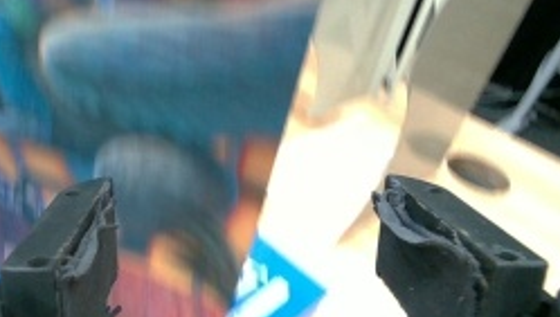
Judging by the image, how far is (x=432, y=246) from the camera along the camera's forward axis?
0.084 m

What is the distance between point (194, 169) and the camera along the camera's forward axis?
0.452 ft

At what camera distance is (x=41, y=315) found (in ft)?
0.206

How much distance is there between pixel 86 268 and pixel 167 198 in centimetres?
7.1

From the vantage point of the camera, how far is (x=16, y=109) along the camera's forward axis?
148 millimetres

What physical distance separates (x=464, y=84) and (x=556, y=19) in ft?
5.624

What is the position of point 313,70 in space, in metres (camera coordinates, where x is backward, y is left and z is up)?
(-0.487, -0.031, 0.085)

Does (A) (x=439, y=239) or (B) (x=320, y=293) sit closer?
(A) (x=439, y=239)

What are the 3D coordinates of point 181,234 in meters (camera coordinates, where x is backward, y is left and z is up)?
(-0.148, 0.031, -0.024)

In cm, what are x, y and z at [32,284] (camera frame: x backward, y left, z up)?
(-6.2, 3.3, -1.7)

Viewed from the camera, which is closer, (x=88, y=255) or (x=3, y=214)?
(x=88, y=255)

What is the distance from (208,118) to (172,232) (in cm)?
4.1

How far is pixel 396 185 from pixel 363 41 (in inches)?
12.59

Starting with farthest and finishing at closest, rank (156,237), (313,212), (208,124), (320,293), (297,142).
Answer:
(297,142) > (313,212) > (320,293) > (156,237) > (208,124)

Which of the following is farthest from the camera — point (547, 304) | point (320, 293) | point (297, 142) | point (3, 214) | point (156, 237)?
point (297, 142)

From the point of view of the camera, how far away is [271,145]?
0.128m

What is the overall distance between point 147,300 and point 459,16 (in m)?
0.190

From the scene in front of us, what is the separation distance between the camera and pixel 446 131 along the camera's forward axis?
0.346 m

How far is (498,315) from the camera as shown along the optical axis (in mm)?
73

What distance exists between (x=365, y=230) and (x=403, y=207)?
0.757 ft

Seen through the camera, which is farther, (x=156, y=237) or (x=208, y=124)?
(x=156, y=237)

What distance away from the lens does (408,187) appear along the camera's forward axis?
99mm

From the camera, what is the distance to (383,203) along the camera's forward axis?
0.338ft
